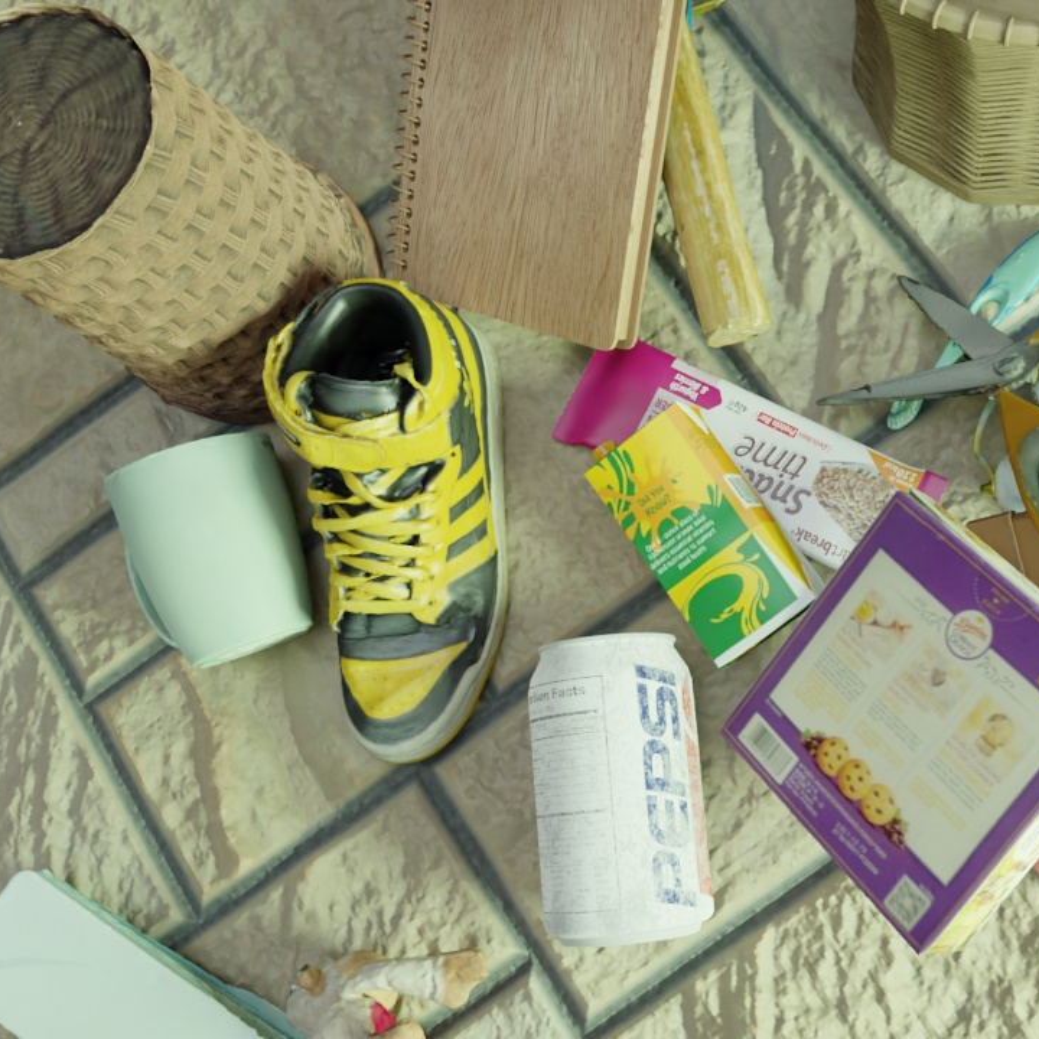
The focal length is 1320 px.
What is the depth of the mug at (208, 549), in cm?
68.4
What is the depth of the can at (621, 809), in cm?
62.1
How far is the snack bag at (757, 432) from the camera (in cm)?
67.3
